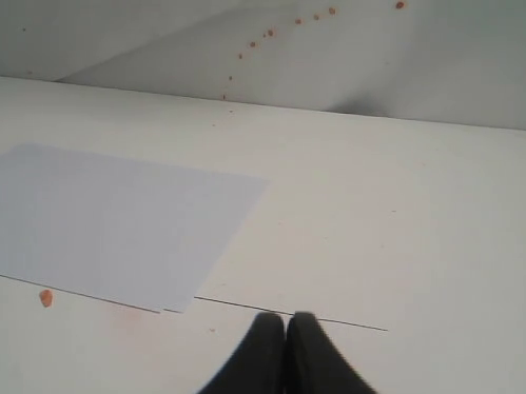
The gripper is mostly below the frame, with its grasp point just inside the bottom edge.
end effector lateral offset to the paper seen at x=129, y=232: left by 13 cm
the paper depth along approach from the fingertips: 34 cm
